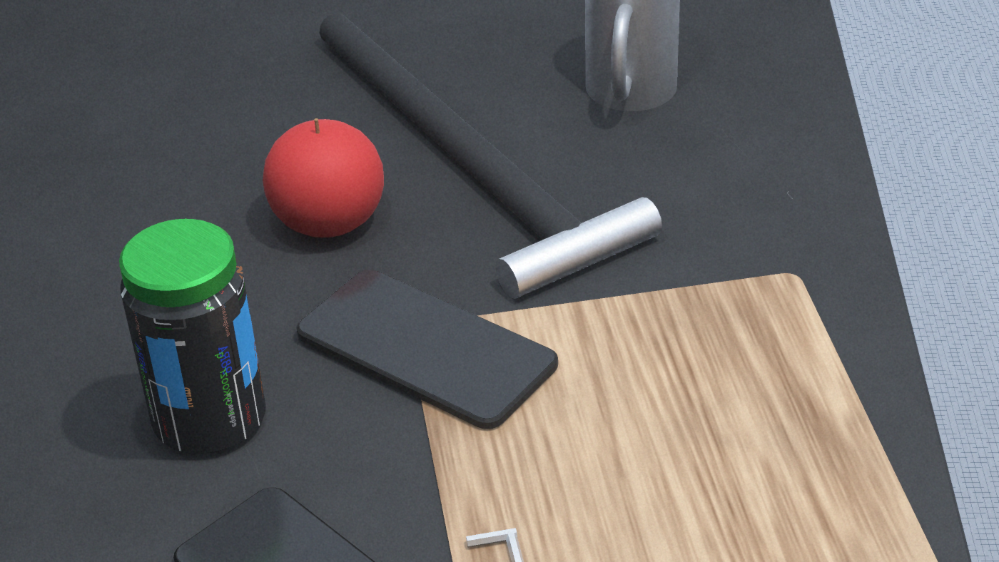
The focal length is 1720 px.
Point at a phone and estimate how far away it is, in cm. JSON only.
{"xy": [429, 348], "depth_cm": 103.0}
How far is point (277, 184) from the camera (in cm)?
109.5
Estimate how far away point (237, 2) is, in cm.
137.3
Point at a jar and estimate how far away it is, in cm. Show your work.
Location: (192, 335)
Endpoints: (171, 220), (210, 451)
Size in pixels = √((210 − 171)² + (451 − 220)²) = 234 px
Actual size ≈ 13.4 cm
Distance from the camera = focal length × actual size / size in pixels = 1720 × 13.4 / 234 = 98.5 cm
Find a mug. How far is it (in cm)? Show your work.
Location: (631, 52)
Endpoints: (585, 55), (677, 55)
Size in pixels = 677 − 585 = 92 px
Actual size ≈ 6.5 cm
Distance from the camera = focal length × actual size / size in pixels = 1720 × 6.5 / 92 = 121.5 cm
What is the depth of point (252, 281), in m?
1.102
